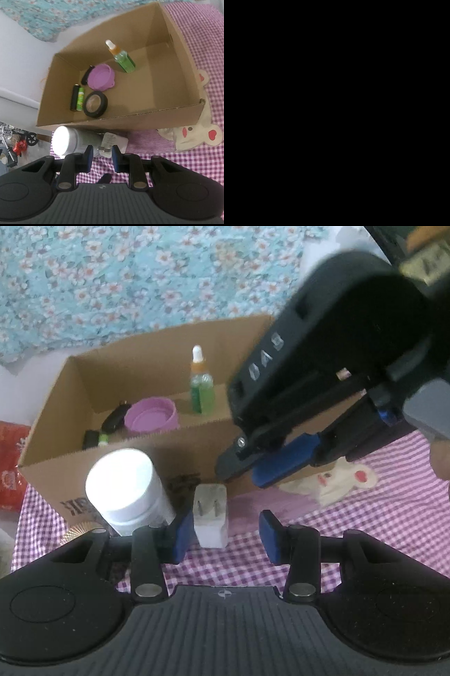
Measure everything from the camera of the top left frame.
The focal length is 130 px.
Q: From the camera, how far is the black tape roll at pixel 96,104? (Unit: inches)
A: 12.0 in
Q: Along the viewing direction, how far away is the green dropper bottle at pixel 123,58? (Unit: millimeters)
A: 252 mm
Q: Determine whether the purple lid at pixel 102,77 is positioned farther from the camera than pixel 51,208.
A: yep
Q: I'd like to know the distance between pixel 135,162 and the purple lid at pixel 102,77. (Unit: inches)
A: 10.1 in
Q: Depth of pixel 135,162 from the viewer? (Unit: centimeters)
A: 8.2 cm
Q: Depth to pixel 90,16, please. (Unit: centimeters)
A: 70.3 cm
